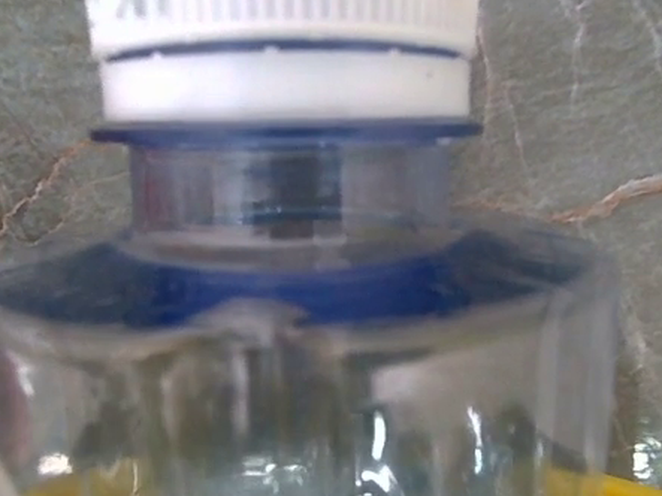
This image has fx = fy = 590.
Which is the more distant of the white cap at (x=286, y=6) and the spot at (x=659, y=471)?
The spot at (x=659, y=471)

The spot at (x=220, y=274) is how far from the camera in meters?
0.082 m

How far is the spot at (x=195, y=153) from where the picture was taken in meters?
0.080 m

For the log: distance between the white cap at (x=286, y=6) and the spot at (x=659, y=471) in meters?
0.086 m

